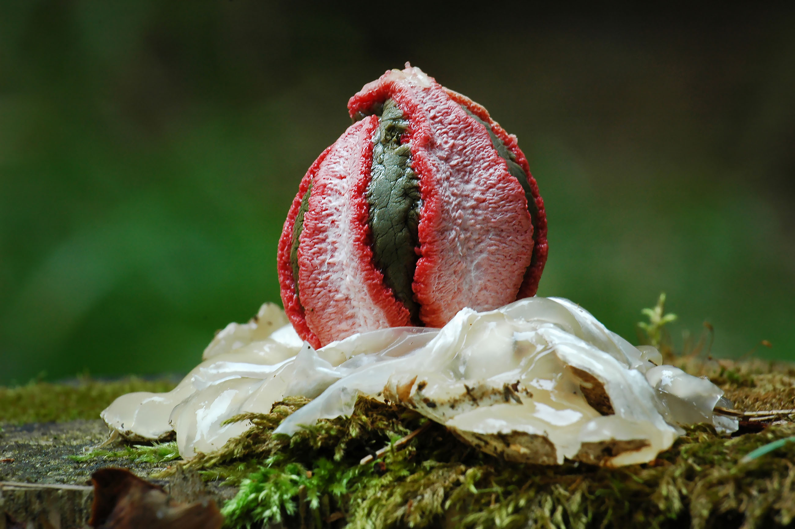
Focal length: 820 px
**Question:** Find the depth of the stinkhorn fungus near (409, 216). Roughly is fine.
**Answer:** 0.12 meters

**Question:** The small twig near (396, 444) and the spot at (393, 195): which one is nearer to the camera?
**Answer:** the small twig near (396, 444)

**Question:** Is the spot at (471, 344) more than 0.04 meters from where the picture was taken? Write 1 for yes and 0 for no.
**Answer:** 1

**Question:** What's the depth to the spot at (473, 256)? Roughly is fine.
**Answer:** 0.13 meters

